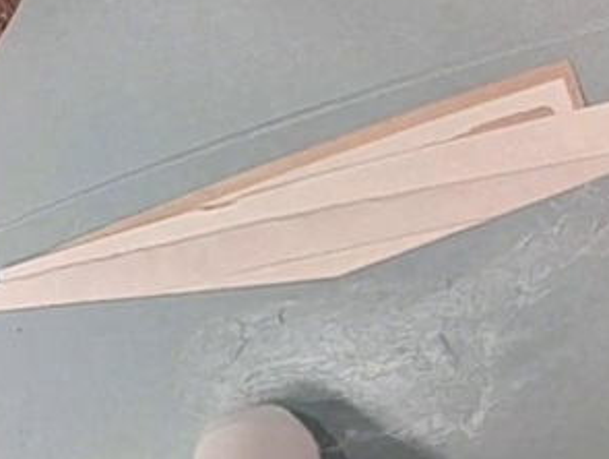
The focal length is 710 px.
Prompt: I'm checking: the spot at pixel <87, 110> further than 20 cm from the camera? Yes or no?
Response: no

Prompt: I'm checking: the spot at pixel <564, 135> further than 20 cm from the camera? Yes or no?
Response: no

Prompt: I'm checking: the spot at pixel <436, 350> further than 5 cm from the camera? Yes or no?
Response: yes

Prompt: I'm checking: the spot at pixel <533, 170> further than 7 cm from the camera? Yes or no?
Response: yes

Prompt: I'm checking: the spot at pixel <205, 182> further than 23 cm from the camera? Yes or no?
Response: no

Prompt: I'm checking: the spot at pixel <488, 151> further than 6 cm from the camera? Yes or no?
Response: yes

